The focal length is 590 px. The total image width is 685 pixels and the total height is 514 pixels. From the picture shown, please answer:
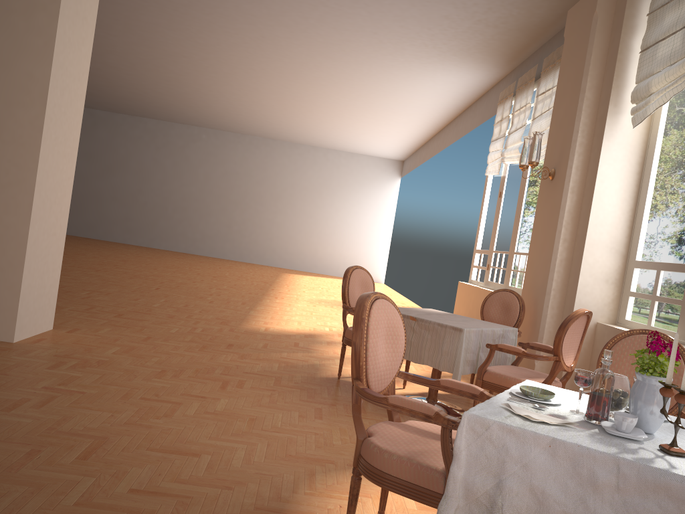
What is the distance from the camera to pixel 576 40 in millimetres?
4978

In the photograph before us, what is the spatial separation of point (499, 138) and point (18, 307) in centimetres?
643

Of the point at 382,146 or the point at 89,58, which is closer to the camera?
the point at 89,58

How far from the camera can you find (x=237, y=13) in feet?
26.8

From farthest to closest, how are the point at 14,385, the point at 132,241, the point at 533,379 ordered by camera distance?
the point at 132,241 > the point at 533,379 > the point at 14,385

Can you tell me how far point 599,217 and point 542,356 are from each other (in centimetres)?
153

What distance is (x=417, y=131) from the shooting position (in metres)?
14.2

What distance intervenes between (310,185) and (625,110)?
14.8 metres

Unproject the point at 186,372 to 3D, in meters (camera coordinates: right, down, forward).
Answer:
(-1.12, 0.78, 4.28)

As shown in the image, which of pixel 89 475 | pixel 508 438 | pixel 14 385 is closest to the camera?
pixel 508 438

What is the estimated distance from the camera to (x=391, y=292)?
1569 centimetres

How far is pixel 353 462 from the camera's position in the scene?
2139 millimetres

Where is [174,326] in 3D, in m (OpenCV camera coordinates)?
(-1.70, 0.63, 6.00)

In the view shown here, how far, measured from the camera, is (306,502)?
249cm

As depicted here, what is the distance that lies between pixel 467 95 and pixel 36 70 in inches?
304

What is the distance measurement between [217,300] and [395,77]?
4815 millimetres

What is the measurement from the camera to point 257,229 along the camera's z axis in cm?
1893

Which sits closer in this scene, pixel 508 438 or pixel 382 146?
pixel 508 438

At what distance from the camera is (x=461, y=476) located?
5.54 feet

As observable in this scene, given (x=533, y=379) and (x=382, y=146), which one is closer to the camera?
(x=533, y=379)

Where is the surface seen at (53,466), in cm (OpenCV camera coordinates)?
(-119, 84, 245)

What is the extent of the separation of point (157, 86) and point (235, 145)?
521 centimetres

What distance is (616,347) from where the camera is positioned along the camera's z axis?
8.74 ft
